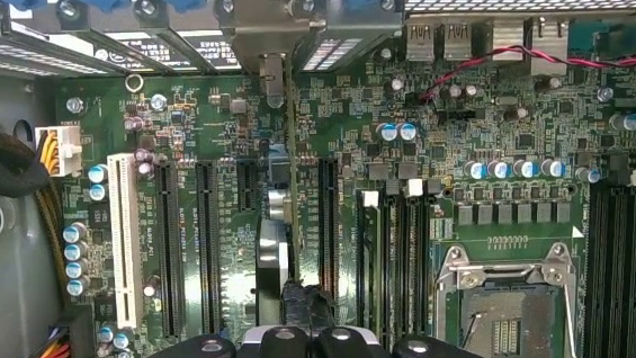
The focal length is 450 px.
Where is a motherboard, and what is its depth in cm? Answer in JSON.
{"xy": [433, 213], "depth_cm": 23.1}
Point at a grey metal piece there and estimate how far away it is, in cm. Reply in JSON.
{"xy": [1, 324], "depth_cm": 18.6}
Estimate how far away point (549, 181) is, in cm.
23.1
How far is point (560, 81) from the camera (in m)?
0.220
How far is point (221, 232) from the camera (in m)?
0.229
